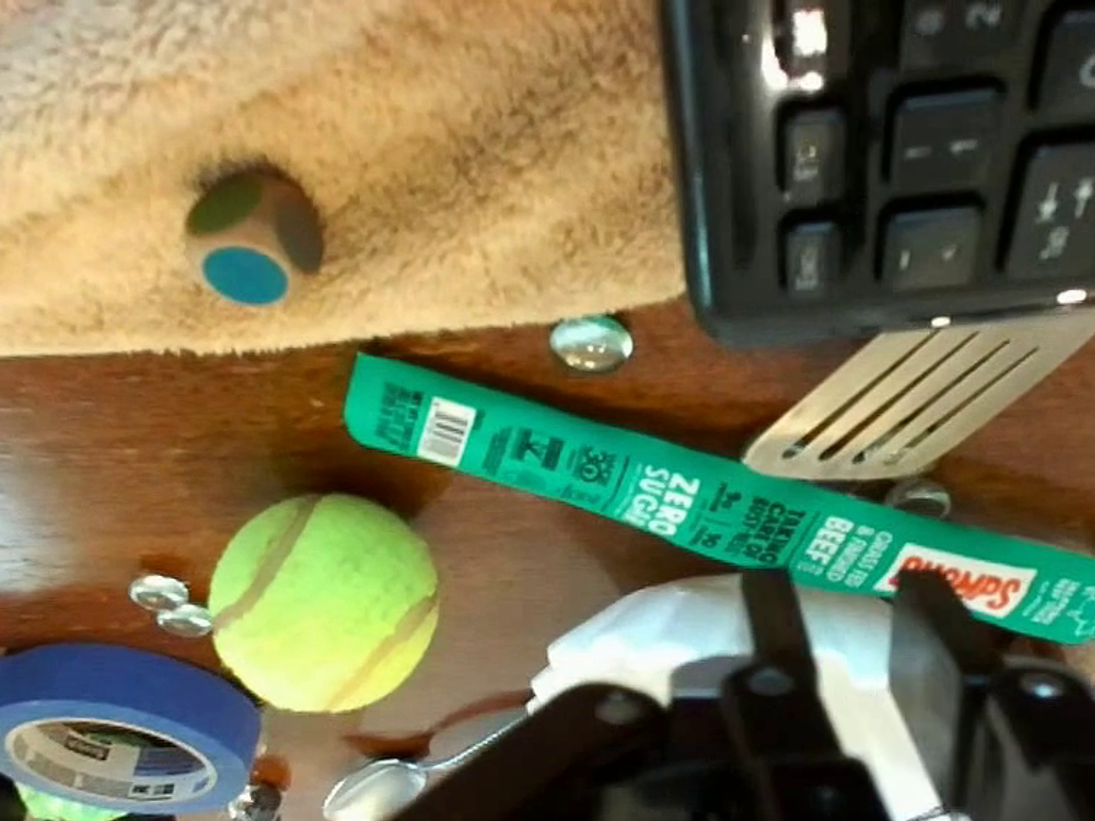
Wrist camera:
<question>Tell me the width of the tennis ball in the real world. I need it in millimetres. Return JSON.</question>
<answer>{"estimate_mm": 63}</answer>
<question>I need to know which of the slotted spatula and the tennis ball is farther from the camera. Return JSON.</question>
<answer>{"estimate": "tennis ball"}</answer>
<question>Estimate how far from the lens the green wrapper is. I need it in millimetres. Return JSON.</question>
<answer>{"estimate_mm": 288}</answer>
